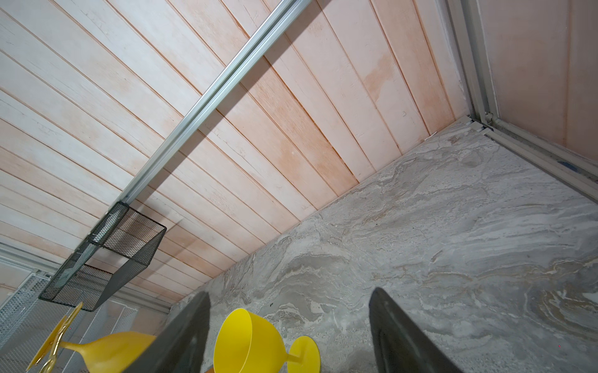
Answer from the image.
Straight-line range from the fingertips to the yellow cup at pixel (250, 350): 24 cm.
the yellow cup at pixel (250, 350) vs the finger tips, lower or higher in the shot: Lower.
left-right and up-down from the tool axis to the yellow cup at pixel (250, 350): 5 cm left / 22 cm down.
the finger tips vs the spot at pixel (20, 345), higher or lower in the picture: Higher.
